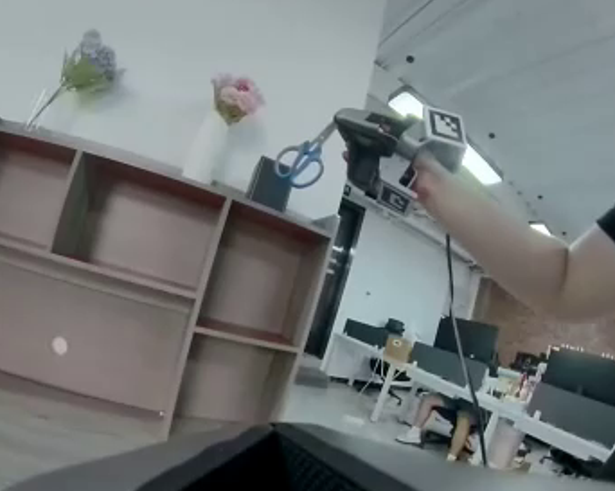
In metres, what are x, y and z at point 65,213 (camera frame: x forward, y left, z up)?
(0.392, 0.440, 0.078)

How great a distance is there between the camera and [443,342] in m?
2.349

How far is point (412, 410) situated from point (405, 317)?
1.778m

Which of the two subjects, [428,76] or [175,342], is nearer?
[175,342]

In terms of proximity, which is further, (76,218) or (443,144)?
(76,218)

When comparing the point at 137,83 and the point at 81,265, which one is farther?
the point at 137,83

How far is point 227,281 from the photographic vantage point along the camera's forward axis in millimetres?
612

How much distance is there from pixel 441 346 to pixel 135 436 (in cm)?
258.7

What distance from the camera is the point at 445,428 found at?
2.387 meters

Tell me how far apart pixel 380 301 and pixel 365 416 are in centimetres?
188.6

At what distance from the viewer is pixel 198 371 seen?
0.556 metres

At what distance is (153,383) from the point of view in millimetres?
509

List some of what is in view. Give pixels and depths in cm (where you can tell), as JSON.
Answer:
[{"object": "black rectangular box", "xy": [272, 182], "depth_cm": 59.2}, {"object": "scissors", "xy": [304, 160]}]

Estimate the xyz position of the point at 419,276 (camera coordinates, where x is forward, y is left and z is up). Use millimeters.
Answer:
(4515, -1917, -480)

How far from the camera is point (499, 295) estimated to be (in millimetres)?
4649

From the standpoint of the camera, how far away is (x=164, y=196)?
1.828 ft

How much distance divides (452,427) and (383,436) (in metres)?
0.682

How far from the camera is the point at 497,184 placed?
2720 millimetres
